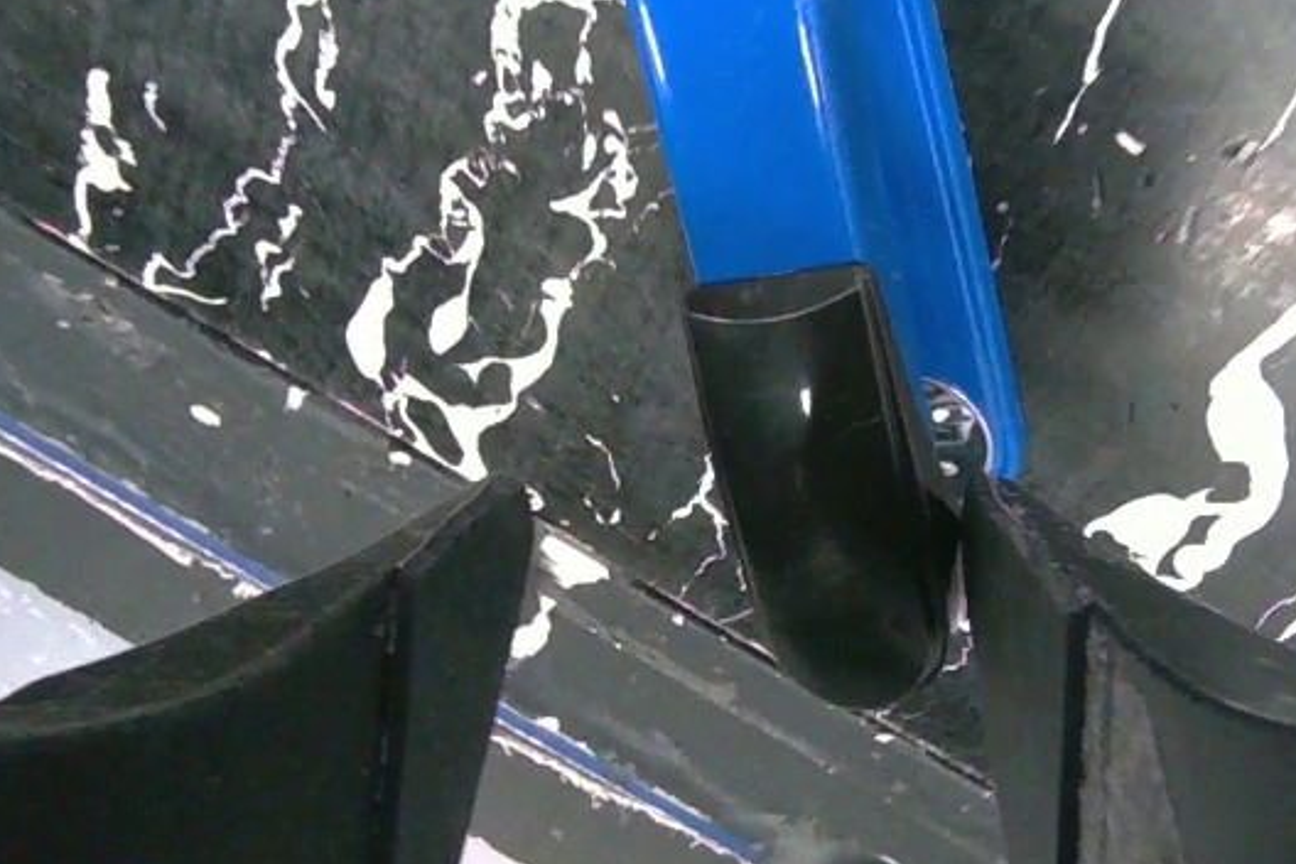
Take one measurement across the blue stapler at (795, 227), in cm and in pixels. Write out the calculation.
True size: about 3.9 cm
Edge pixels: (690, 249), (974, 190)
Size in pixels = sqrt((974 - 690)^2 + (249 - 190)^2) = 290 px
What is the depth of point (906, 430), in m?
0.130
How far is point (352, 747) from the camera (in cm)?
9.0
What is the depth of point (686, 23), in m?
0.122
